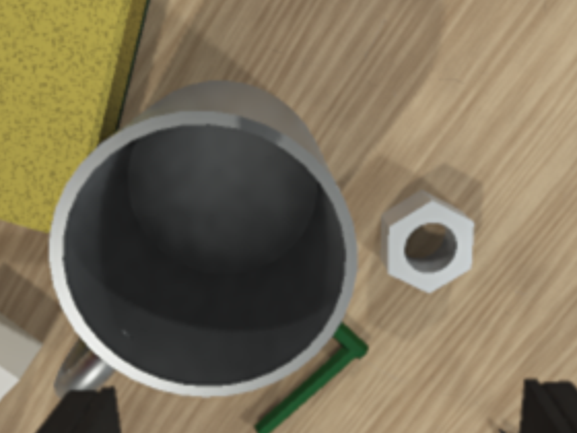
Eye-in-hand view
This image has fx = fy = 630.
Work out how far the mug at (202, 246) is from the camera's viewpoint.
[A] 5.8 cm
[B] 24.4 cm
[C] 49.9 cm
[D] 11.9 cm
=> B
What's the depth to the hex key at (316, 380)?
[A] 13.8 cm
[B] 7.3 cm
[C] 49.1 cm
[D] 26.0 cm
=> D
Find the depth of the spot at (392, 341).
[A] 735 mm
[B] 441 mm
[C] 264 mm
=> C
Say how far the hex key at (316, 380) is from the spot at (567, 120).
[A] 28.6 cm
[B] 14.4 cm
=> B
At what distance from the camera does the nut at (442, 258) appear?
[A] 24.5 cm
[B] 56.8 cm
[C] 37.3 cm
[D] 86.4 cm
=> A
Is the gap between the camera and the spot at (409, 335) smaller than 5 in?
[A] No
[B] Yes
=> A
